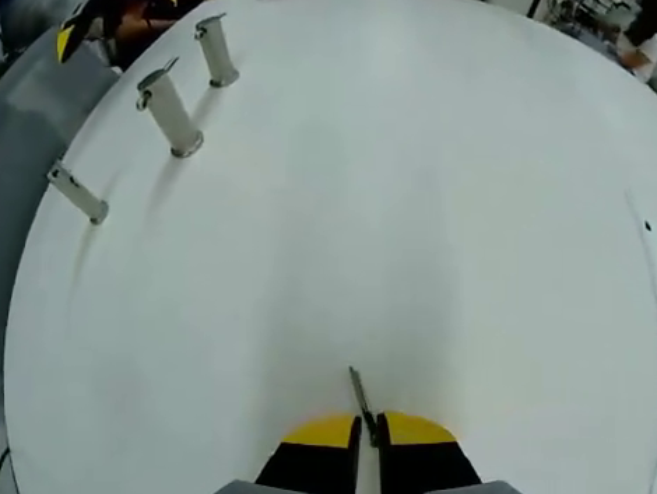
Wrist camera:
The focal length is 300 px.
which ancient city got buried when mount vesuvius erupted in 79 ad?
pompeii was buried by that eruption.

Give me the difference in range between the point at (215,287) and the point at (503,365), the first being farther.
by 2.6 centimetres

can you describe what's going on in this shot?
a gripper with black and yellow fingers is holding a thin metal piece over a big white surface. three pale cylindrical posts stand over on the left side. some cluttered background shows in the top corners.

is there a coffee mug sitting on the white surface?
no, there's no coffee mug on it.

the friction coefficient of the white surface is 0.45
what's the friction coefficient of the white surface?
0.45

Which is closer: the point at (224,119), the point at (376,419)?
It looks like the point at (376,419) is nearer.

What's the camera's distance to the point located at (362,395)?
Estimated at 11.6 centimetres.

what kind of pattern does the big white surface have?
plain, no pattern

